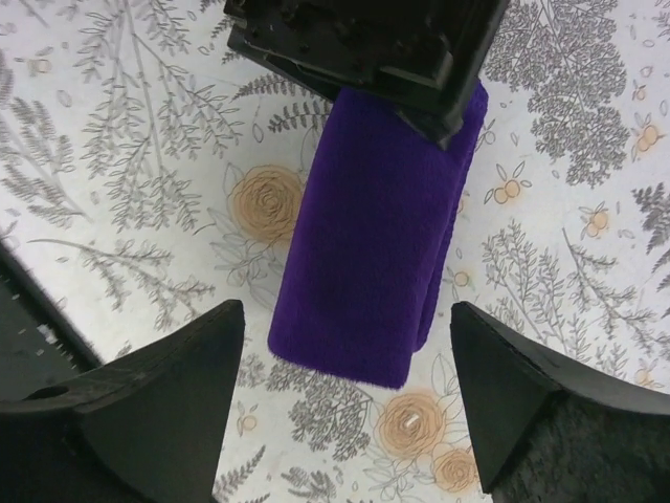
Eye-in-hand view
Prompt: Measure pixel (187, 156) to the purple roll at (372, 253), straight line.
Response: They're about 4.3 in apart.

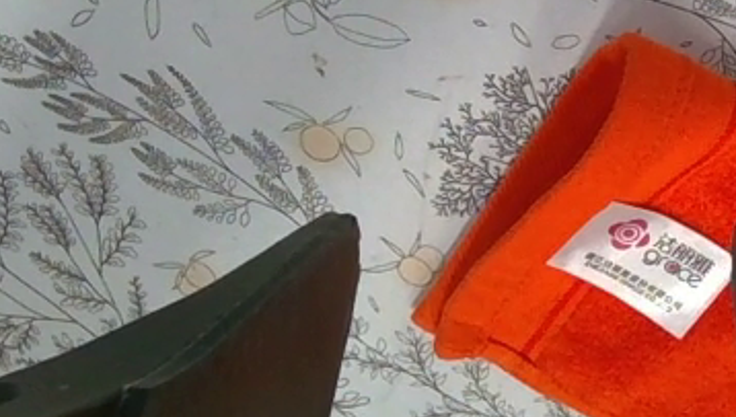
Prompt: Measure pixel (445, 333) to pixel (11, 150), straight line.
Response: They're about 5.3 in apart.

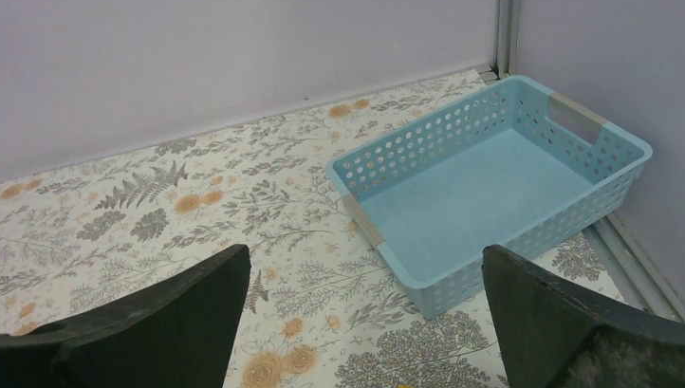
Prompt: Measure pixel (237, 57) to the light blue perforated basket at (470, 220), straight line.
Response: They're about 18.4 in apart.

